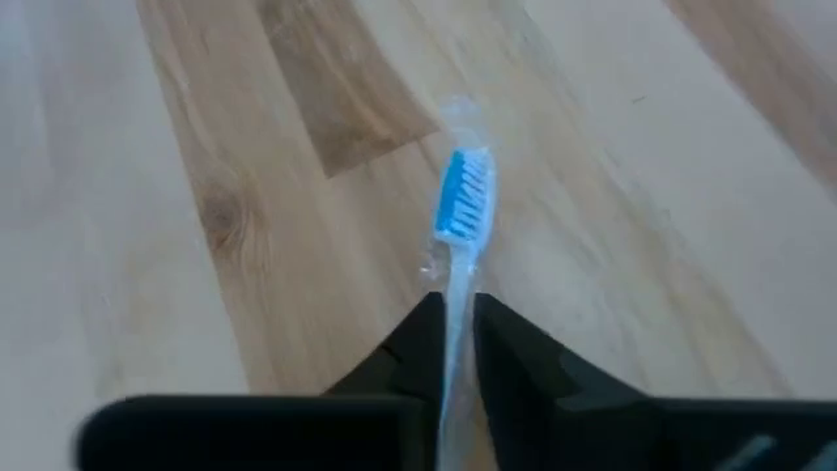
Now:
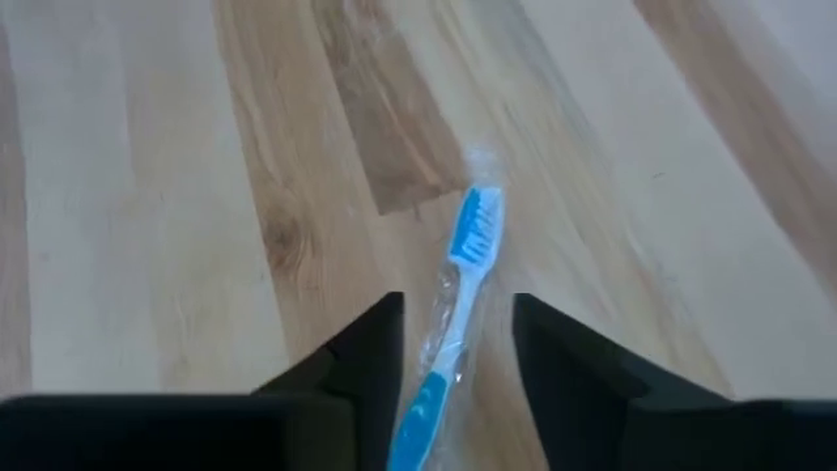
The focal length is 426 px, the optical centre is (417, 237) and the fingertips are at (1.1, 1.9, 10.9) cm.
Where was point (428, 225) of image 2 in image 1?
[382, 183]
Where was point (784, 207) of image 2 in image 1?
[783, 118]
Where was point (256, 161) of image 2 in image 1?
[188, 134]
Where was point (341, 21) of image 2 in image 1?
out of view
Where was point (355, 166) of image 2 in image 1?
[296, 128]
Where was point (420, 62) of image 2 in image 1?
[360, 6]
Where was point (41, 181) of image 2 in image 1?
out of view
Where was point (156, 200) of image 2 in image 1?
[78, 191]
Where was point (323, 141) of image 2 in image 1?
[259, 105]
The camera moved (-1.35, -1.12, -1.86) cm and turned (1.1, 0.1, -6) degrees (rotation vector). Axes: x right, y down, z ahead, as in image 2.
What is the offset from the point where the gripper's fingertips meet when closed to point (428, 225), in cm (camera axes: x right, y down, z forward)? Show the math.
In image 1: (382, 183)
Lens distortion: small
With the camera's turn undone = (382, 183) rotated by (-1.1, -0.1, 6) degrees = (387, 188)
Parallax in x = 387 − 428 = -41 px
Pixels from centre = 387 − 417 = -30 px
Depth = (focal length × move right − pixels from centre × move ahead) ÷ parallax = (426 × (-1.35) − (-30) × (-1.86)) ÷ (-41) = (-575.1 − 55.8) ÷ (-41) = -630.9 ÷ (-41) = 15.4 cm
Right of the camera = (x − centre x) × depth ÷ focal length = (428 − 417) × 15.4 ÷ 426 = 0.4 cm
Down from the camera = (y − centre y) × depth ÷ focal length = (225 − 237) × 15.4 ÷ 426 = -0.4 cm
From the fingertips = (right, down, depth) − fingertips = (0.4, -0.4, 15.4) − (1.1, 1.9, 10.9) = (-0.7, -2.3, 4.5) cm
Between the fingers? no
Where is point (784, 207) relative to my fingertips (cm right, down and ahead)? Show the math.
In image 1: (783, 118)
Lens distortion: small
With the camera's turn undone = (783, 118) rotated by (-1.1, -0.1, 6) degrees = (790, 165)
Parallax in y = 165 − 207 = -42 px
Pixels from centre = 165 − 237 = -72 px
Depth = (focal length × move down − pixels from centre × move ahead) ÷ parallax = (426 × (-1.12) − (-72) × (-1.86)) ÷ (-42) = (-477.12 − 133.92) ÷ (-42) = -611.04 ÷ (-42) = 14.5 cm
Right of the camera = (x − centre x) × depth ÷ focal length = (784 − 417) × 14.5 ÷ 426 = 12.5 cm
Down from the camera = (y − centre y) × depth ÷ focal length = (207 − 237) × 14.5 ÷ 426 = -1.0 cm
From the fingertips = (right, down, depth) − fingertips = (12.5, -1.0, 14.5) − (1.1, 1.9, 10.9) = (11.4, -2.9, 3.6) cm
Between the fingers? no
